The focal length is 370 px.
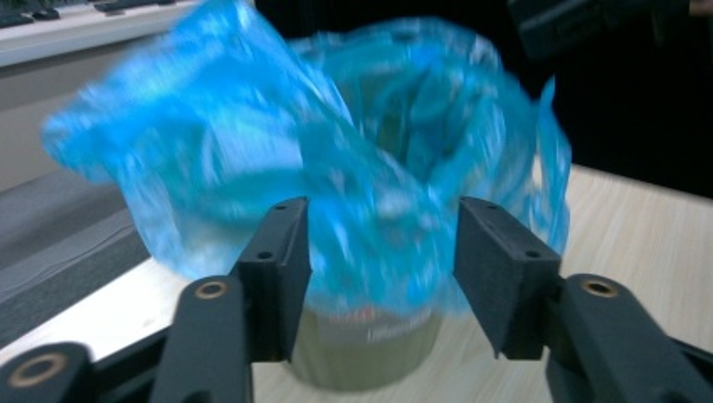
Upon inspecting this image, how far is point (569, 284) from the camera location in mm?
67

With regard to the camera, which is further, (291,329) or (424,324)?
(424,324)

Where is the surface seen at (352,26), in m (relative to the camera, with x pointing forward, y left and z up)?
(1.344, 0.016, 0.651)

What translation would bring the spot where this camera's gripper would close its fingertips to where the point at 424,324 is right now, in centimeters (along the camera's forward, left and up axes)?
(14.2, -3.8, -7.9)

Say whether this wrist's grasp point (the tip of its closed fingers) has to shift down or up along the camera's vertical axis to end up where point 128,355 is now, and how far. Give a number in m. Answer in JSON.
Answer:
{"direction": "down", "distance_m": 0.018}

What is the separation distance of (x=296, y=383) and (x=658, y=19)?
0.335m

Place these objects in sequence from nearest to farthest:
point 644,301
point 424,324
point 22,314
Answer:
point 424,324
point 644,301
point 22,314

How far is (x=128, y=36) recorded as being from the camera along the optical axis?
1.285 meters

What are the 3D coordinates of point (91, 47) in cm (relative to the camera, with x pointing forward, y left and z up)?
(123.5, 90.4, 52.7)

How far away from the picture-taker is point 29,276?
1.299m

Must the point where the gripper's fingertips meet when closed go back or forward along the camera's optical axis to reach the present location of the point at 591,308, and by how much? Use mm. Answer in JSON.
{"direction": "back", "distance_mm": 52}

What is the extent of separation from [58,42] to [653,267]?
158.4 centimetres

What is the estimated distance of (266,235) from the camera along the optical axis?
0.278 ft

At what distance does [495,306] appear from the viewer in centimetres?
8.2

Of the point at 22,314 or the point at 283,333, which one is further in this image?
the point at 22,314

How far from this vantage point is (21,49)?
1096 millimetres

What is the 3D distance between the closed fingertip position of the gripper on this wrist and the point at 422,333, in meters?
0.179

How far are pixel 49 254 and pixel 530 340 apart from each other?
1795 millimetres

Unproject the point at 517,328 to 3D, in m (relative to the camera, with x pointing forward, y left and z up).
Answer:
(0.076, -0.033, -0.026)

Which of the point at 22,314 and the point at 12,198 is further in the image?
the point at 12,198

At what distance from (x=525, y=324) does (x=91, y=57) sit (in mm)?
1593

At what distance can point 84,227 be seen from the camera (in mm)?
1511

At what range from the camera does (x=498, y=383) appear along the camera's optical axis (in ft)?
0.939

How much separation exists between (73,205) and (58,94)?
0.647 meters

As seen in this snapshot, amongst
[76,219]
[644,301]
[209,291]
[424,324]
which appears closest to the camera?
[209,291]

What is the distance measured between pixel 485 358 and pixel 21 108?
151.1cm

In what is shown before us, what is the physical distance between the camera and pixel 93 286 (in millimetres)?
1249
